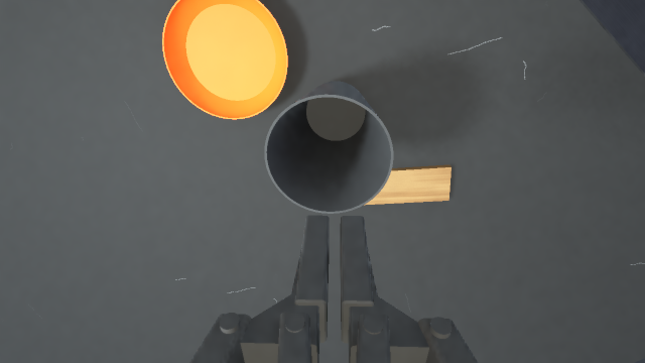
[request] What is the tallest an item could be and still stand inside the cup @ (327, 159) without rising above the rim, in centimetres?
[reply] 9.4 centimetres
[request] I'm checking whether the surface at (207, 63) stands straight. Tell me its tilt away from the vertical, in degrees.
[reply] 90°
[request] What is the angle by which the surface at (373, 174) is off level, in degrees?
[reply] 83°
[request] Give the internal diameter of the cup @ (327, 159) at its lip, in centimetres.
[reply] 7.2 centimetres
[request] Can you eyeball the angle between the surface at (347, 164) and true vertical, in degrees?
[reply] 7°
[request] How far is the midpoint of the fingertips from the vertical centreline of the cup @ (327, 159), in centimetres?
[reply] 1.0 centimetres
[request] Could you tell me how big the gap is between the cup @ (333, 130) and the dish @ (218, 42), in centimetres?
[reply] 1.9 centimetres
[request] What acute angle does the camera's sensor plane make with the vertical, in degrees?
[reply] 62°
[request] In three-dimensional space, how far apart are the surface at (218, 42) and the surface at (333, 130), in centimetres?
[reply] 11.3 centimetres
